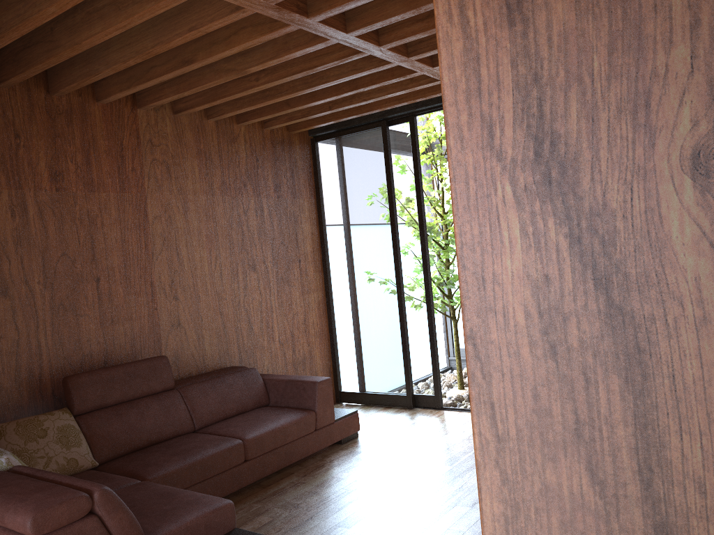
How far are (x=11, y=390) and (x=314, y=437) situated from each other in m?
1.70

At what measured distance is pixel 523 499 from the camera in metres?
0.29

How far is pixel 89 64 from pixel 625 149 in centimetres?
347

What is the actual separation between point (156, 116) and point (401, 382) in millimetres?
2663

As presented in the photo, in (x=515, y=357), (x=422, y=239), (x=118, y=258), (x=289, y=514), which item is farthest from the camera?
(x=422, y=239)

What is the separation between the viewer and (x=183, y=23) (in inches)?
108

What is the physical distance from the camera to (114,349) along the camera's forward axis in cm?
366

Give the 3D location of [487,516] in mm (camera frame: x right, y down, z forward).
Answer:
(59, 121, 305)

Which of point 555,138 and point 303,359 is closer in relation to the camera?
point 555,138

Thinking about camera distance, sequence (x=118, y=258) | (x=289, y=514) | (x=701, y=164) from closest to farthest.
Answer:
(x=701, y=164) → (x=289, y=514) → (x=118, y=258)

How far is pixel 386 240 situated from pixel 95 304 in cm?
222

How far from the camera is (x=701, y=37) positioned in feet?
0.78

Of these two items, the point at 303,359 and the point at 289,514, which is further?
the point at 303,359

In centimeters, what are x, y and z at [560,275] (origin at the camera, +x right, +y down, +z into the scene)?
(9, 0, 27)

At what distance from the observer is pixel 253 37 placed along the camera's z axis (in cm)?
290

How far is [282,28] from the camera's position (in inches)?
110

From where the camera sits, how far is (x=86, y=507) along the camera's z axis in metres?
2.01

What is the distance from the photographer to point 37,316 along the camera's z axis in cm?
330

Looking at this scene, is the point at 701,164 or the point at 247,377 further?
the point at 247,377

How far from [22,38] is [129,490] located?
2.21m

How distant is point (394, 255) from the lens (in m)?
4.85

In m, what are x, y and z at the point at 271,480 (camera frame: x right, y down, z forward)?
(-0.55, 1.21, 3.56)

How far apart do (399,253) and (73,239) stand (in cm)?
235
